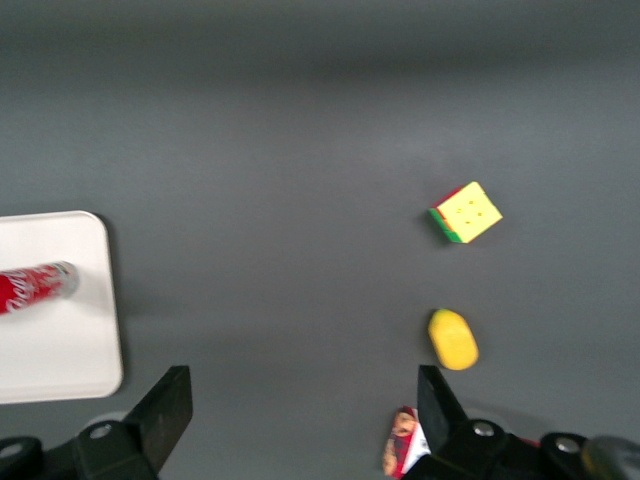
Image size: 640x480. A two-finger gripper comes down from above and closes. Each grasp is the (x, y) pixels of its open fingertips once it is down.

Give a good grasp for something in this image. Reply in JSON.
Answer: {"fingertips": [[425, 346], [473, 327]]}

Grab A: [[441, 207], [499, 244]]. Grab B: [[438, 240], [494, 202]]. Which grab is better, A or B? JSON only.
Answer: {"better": "B", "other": "finger_hits_object"}

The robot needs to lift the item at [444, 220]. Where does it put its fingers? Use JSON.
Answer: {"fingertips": [[436, 191], [474, 241]]}

